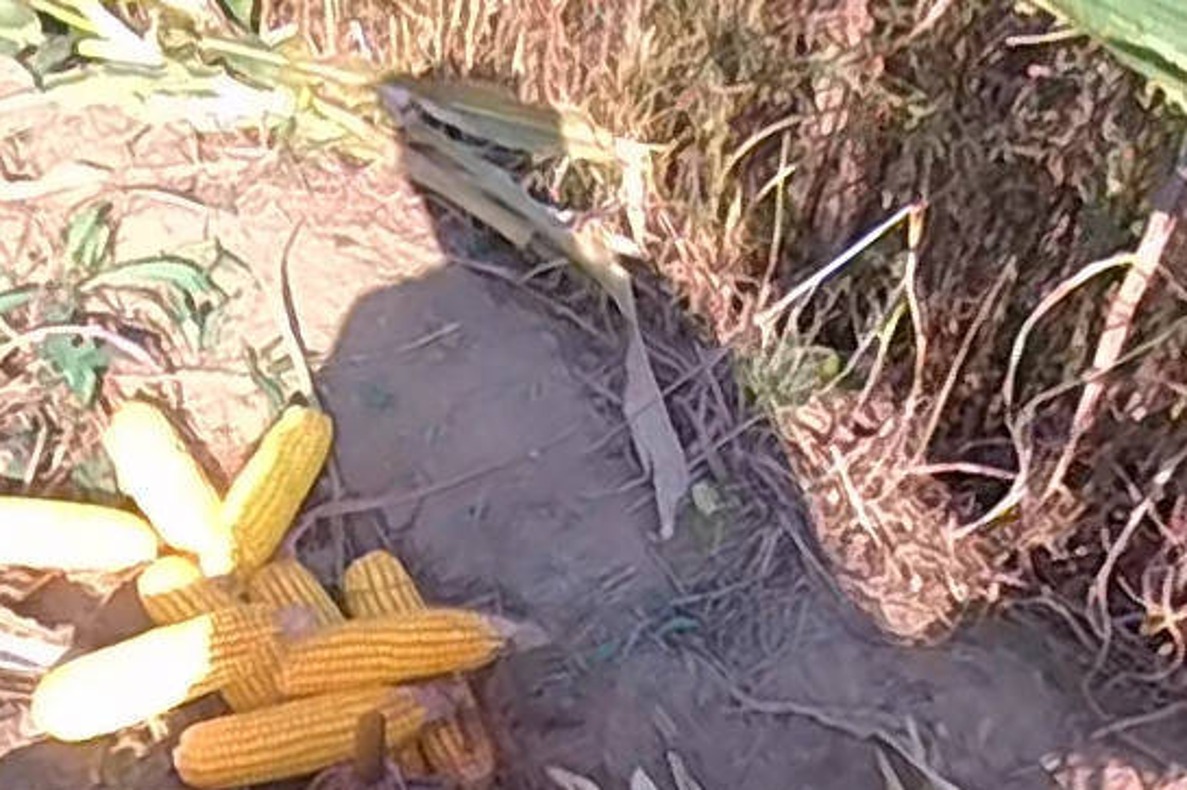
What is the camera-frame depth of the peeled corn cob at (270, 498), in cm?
107.4
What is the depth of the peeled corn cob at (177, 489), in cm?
110.1
